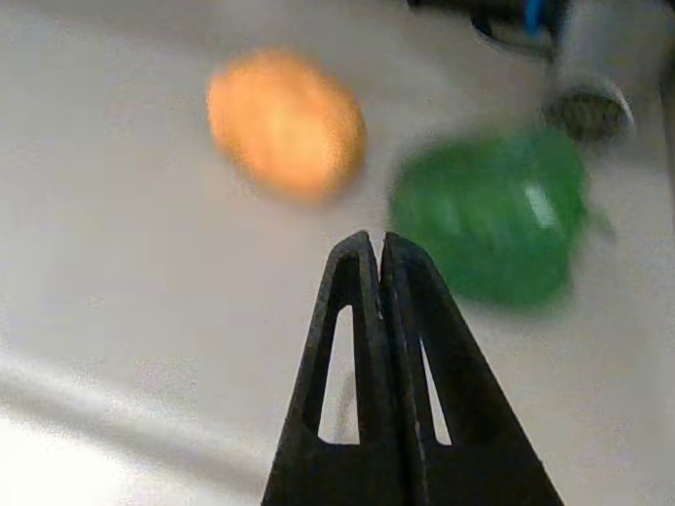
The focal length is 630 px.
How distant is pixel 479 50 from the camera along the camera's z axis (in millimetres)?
445

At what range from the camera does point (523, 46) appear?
44.8cm

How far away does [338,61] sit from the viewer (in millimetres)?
424

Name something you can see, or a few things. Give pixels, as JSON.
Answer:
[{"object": "dark green bell pepper", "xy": [490, 214]}, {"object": "grey hair dryer", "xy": [594, 57]}, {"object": "tan potato", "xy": [286, 123]}]

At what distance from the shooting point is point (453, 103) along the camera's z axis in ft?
1.340
